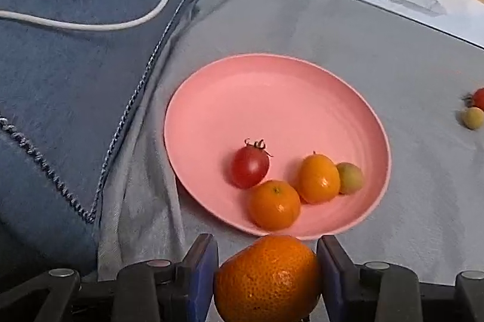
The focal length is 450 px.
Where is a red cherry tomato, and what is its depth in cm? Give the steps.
Location: (250, 166)
Opposite edges: (243, 189), (256, 140)
Size in the image = sqrt((256 - 243)**2 + (189 - 140)**2) = 51 px
Actual size ~ 4.1 cm
Distance = focal length * actual size / size in the image = 450 * 4.1 / 51 = 36.2 cm
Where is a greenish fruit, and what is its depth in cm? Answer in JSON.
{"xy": [349, 177], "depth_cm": 36.9}
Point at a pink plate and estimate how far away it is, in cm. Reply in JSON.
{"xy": [276, 91], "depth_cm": 43.4}
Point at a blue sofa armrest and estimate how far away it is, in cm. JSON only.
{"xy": [31, 73], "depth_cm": 22.0}
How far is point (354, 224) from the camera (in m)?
0.341
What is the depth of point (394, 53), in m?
0.532
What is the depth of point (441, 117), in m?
0.479
